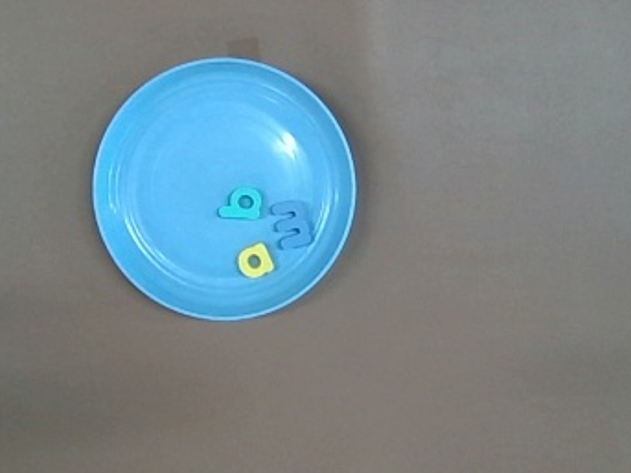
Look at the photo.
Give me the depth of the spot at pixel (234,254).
Somewhere near 56.0cm.
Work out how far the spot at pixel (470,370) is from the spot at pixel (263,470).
Roughly 18.7cm.
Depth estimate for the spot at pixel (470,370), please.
The camera is 59.0cm from the spot at pixel (470,370).
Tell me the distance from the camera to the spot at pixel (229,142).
Estimated at 55.1cm.
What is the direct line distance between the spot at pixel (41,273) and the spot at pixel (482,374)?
Roughly 36.5cm in a straight line.
